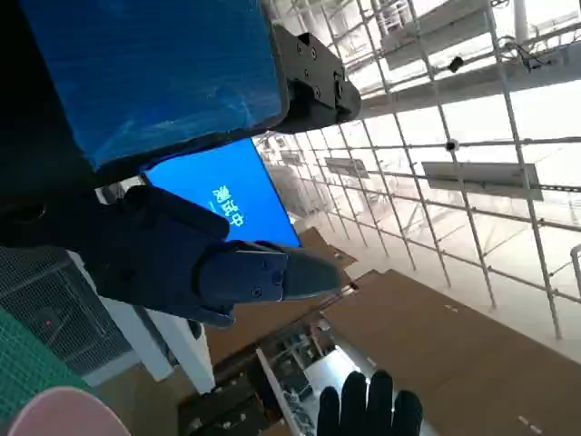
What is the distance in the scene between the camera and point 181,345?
1.042 metres

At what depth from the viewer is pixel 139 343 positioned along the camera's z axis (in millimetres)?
1006
